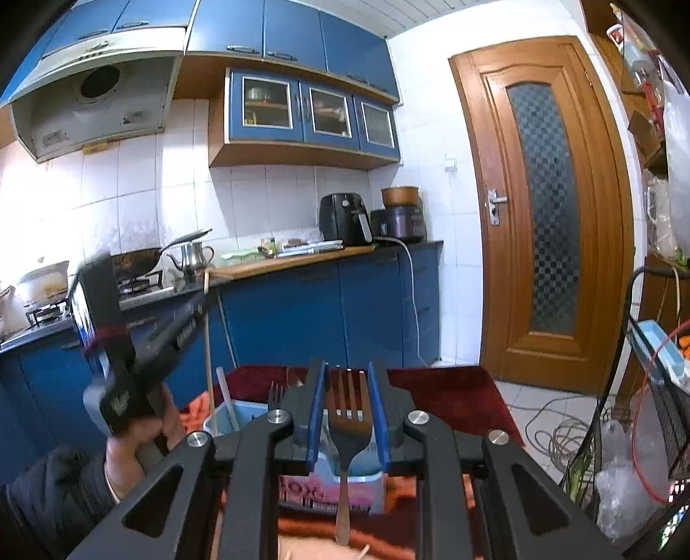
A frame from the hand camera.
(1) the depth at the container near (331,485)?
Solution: 0.195 m
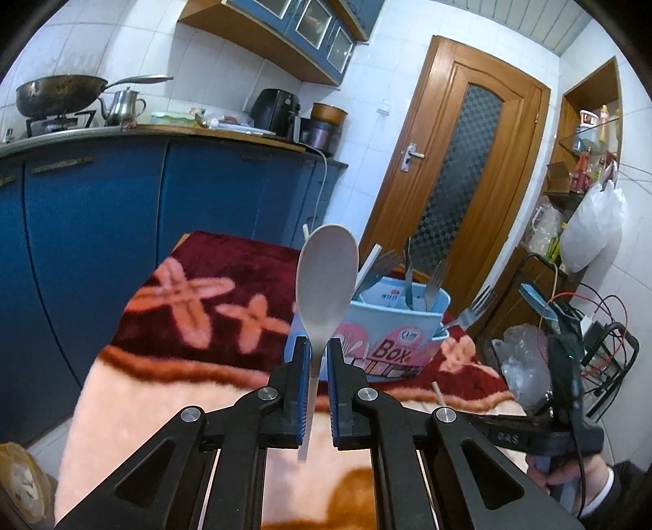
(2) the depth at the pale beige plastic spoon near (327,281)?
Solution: 0.117 m
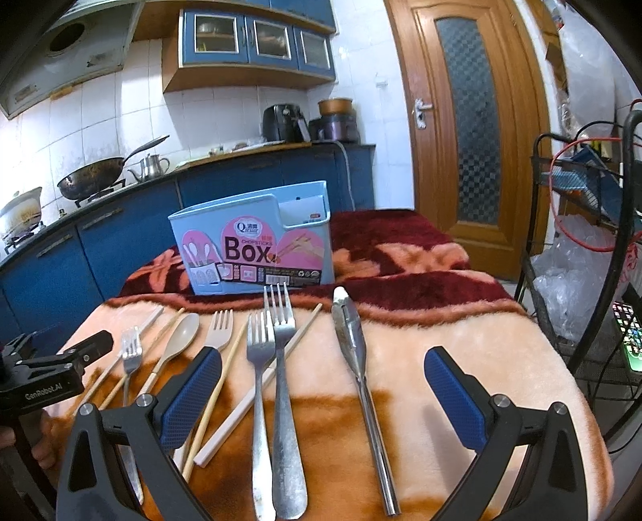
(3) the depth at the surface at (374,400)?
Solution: 0.136 m
